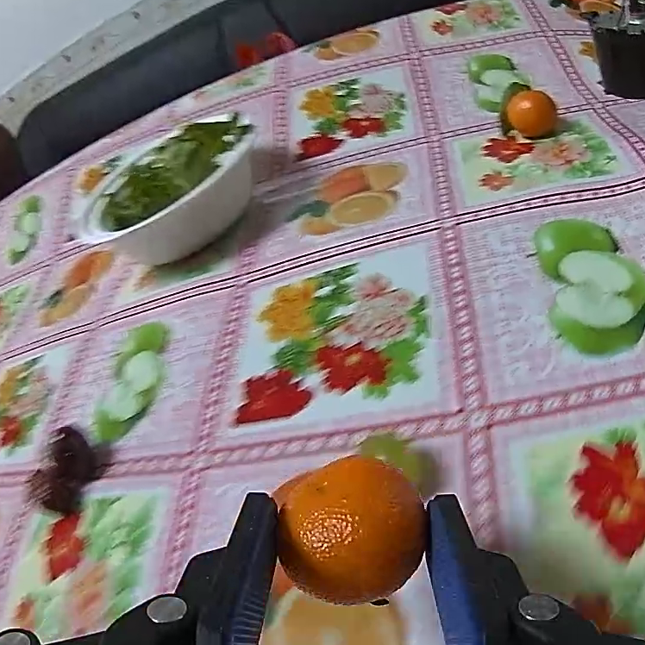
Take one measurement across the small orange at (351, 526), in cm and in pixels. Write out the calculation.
Actual span ≈ 3.4 cm
Edge pixels: (345, 456), (358, 605)
Span in pixels = √((358 − 345)² + (605 − 456)²) = 150 px
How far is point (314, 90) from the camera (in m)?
0.424
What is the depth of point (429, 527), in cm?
11.6
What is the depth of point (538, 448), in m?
0.178
